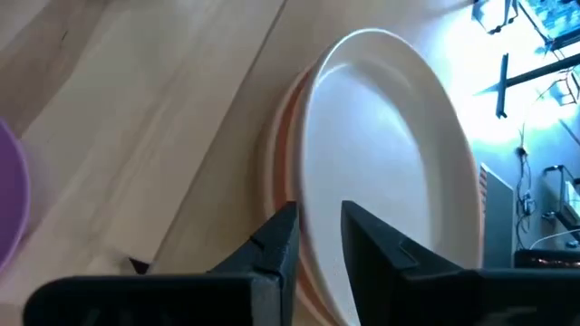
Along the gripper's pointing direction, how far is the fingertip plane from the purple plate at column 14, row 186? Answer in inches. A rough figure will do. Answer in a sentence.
The forward distance from the fingertips along the gripper's axis to the purple plate at column 14, row 186 is 3 in.
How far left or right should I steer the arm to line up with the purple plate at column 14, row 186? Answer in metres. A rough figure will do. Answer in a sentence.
The lateral move that lines the hand up with the purple plate at column 14, row 186 is 0.21 m left.
